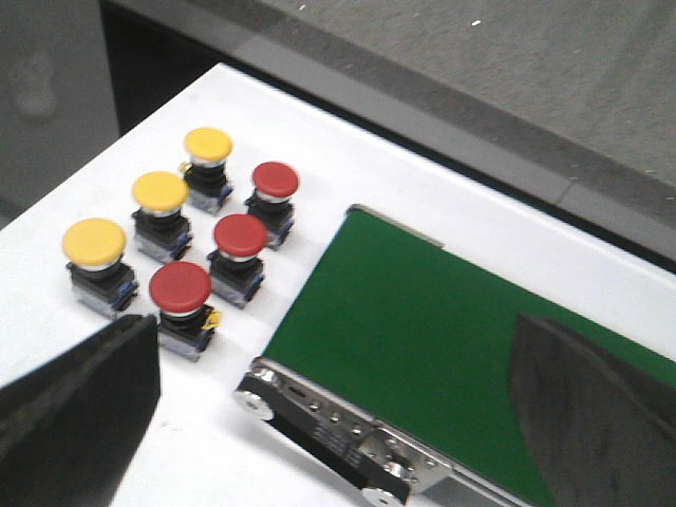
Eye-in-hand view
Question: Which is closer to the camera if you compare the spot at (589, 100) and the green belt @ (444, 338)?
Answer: Comparing the spot at (589, 100) with the green belt @ (444, 338), the nearer to the camera is the green belt @ (444, 338).

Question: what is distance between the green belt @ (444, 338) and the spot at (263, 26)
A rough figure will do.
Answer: The segment joining the green belt @ (444, 338) and the spot at (263, 26) has a length of 39cm.

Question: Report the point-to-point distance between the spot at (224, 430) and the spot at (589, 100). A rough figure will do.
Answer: The spot at (224, 430) and the spot at (589, 100) are 47cm apart.

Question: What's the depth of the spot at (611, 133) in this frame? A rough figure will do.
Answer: Seen from the camera, the spot at (611, 133) lies at a depth of 51cm.

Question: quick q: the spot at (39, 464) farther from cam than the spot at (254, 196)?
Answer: No.

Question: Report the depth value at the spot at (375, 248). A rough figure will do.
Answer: Along the camera's viewing axis, the spot at (375, 248) is 39cm out.

